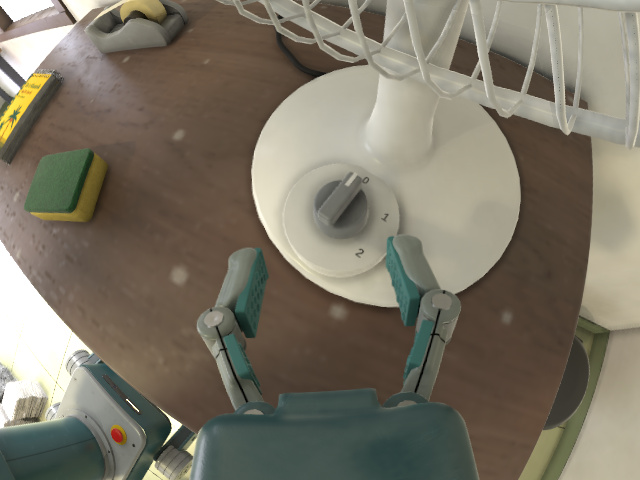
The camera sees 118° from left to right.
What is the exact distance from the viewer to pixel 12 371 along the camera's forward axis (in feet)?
3.182

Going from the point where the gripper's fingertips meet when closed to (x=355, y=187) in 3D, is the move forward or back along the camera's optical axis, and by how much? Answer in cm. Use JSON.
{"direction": "forward", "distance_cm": 3.9}

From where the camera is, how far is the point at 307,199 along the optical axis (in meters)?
0.187

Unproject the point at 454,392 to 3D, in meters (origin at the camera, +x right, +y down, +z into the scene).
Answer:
(0.091, 0.103, 0.178)

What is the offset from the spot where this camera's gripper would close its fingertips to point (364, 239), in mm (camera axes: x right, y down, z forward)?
(23, -11, 57)

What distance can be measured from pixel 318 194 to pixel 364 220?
0.029 metres

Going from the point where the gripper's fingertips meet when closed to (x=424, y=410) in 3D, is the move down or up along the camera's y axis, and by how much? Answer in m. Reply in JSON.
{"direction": "down", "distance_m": 0.022}

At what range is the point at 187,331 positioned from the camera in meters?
0.204

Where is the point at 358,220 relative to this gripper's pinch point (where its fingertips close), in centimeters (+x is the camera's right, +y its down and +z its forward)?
(1.8, -2.1, 4.5)

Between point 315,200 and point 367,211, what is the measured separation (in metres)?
0.029

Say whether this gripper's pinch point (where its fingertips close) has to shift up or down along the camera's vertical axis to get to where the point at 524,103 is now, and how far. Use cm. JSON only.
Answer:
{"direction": "up", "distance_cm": 5.0}

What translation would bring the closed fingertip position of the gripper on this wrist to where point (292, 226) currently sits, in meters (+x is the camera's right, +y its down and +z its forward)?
(-0.019, -0.019, 0.063)

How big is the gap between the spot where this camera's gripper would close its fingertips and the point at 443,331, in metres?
0.052

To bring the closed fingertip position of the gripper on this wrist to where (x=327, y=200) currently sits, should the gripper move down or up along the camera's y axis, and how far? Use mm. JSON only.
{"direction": "up", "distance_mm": 31}

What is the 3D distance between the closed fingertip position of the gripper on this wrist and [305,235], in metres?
0.063

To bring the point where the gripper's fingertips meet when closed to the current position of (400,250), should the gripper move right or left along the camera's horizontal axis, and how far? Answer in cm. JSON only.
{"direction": "right", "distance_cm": 2.7}

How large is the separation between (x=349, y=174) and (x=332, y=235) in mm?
36

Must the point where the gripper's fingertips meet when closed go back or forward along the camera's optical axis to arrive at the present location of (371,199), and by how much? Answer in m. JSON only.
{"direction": "forward", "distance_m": 0.064}

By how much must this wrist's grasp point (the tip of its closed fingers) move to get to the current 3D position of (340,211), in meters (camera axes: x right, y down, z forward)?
(0.008, -0.026, 0.039)

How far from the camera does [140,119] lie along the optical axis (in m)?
0.271
